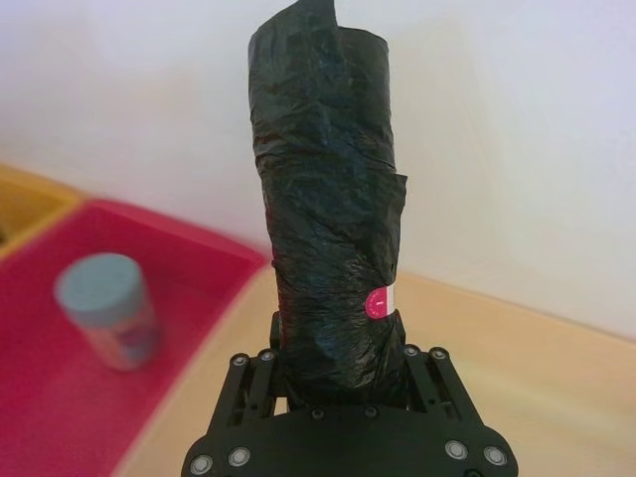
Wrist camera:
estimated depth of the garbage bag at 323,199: 0.112 m
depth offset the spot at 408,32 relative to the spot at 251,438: 0.081 m
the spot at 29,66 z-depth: 0.288 m
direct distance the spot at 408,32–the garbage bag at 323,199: 0.122 m
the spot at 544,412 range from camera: 0.287 m
